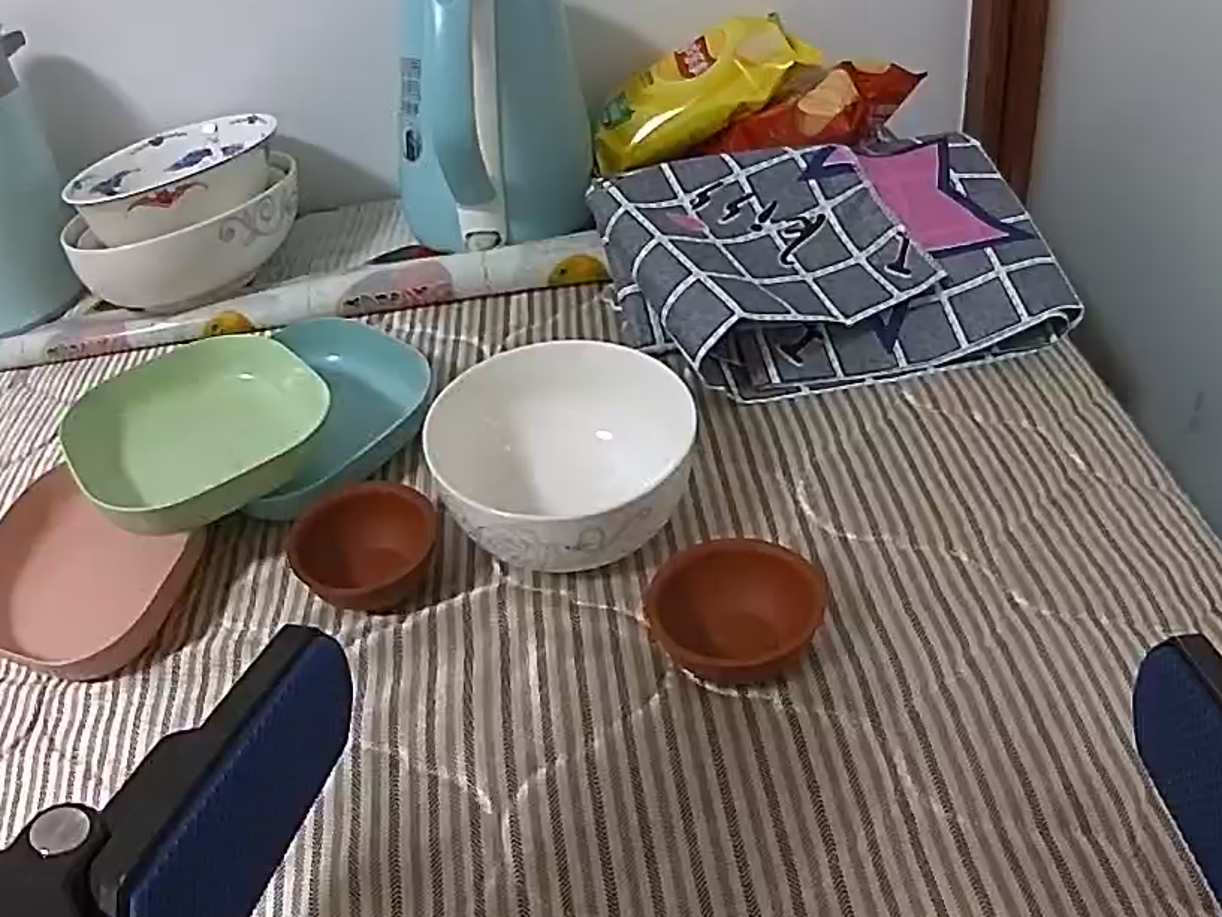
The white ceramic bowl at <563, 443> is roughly 119 mm across.
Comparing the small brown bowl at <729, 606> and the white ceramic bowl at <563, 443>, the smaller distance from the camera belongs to the small brown bowl.
